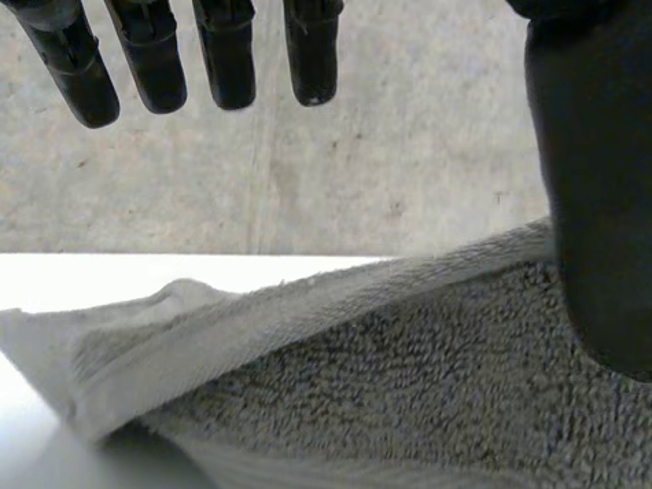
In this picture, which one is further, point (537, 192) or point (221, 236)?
point (537, 192)

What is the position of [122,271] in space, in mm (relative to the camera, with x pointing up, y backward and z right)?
(-28, -557, -211)

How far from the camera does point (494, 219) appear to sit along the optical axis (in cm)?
88.8

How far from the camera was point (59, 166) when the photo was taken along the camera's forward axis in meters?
0.580

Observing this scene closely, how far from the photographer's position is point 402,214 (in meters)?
0.802

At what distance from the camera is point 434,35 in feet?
2.508

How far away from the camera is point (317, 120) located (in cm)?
70.9

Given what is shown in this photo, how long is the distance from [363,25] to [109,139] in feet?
1.156

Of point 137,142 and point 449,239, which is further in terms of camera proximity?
point 449,239

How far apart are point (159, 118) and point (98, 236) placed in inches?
5.98

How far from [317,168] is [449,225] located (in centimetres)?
25.1

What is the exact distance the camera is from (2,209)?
56.3 cm

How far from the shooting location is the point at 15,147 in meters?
0.558

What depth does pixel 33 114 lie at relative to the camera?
22.04 inches

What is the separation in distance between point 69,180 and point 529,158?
2.274ft

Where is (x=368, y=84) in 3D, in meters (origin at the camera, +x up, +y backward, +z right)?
(0.215, -0.733, 0.057)

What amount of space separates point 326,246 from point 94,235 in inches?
11.80

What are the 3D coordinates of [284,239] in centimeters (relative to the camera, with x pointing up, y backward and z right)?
(0.6, -72.1, -5.5)

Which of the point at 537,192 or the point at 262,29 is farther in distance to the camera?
the point at 537,192

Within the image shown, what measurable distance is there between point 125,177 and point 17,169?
4.26 inches

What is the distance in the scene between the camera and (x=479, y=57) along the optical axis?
80.7cm
